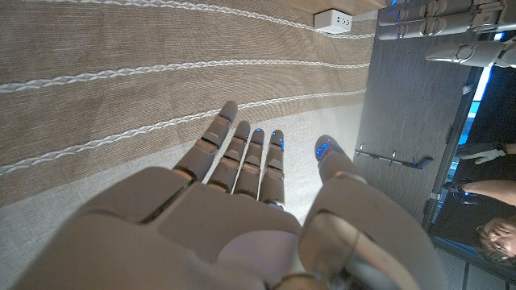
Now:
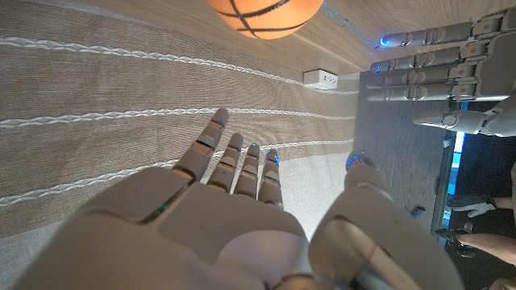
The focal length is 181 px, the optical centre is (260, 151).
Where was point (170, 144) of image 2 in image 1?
[183, 100]
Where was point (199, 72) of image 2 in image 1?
[203, 19]
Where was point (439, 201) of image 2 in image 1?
[449, 151]
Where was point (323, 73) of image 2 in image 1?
[336, 14]
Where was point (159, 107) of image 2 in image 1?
[167, 62]
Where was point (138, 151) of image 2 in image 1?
[154, 108]
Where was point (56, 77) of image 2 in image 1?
[65, 34]
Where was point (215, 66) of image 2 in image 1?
[219, 12]
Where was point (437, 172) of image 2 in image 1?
[451, 122]
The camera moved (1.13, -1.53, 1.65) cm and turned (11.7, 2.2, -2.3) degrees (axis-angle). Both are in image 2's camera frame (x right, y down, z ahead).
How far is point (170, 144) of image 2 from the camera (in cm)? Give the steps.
In image 1: (183, 100)
Lens distortion: small
Without the rotation = (183, 100) rotated by (-11.7, -2.2, 2.3) degrees = (179, 135)
Shift in x = 179 - 170 = 9 px, too small to triangulate
Estimated depth: about 39.6 cm
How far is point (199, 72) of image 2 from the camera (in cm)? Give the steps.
In image 1: (203, 19)
Lens distortion: small, but non-square pixels can throw off triangulation
Estimated depth: about 42.0 cm
